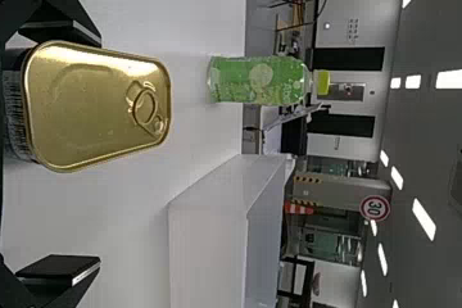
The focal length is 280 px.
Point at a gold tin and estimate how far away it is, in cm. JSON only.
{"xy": [96, 104], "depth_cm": 13.8}
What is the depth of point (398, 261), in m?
5.61
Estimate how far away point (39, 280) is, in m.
0.12
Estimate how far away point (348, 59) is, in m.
8.18
